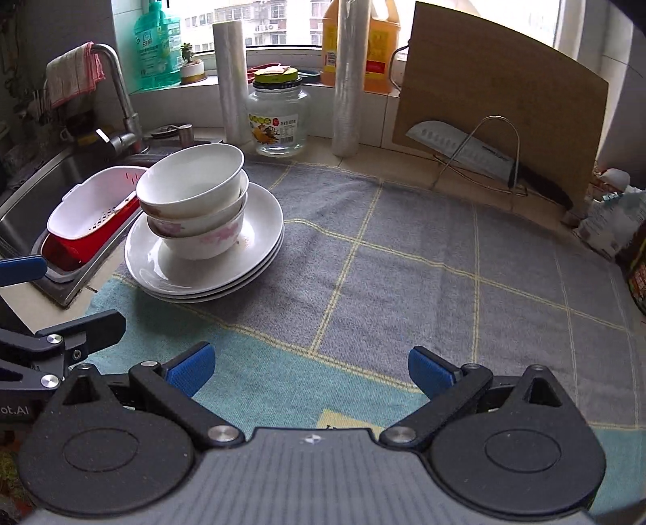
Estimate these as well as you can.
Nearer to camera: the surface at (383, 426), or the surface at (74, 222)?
The surface at (383, 426)
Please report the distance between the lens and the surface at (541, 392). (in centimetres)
6.4 centimeters
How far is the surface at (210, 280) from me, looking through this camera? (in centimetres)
28.5 centimeters
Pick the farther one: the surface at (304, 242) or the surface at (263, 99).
The surface at (263, 99)
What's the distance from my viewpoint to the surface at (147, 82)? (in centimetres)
56.2 centimeters
